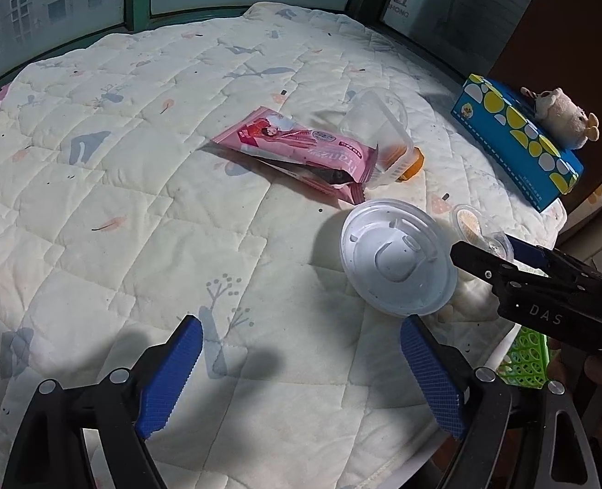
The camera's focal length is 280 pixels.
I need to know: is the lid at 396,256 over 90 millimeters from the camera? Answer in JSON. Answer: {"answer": true}
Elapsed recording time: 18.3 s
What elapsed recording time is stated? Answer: 18.3 s
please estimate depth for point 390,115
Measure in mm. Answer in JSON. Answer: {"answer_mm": 223}
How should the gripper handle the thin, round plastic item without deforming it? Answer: Grip the rim gently
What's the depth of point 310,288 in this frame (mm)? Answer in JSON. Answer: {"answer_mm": 184}
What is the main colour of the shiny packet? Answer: Pink
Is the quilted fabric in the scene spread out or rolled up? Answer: Spread out
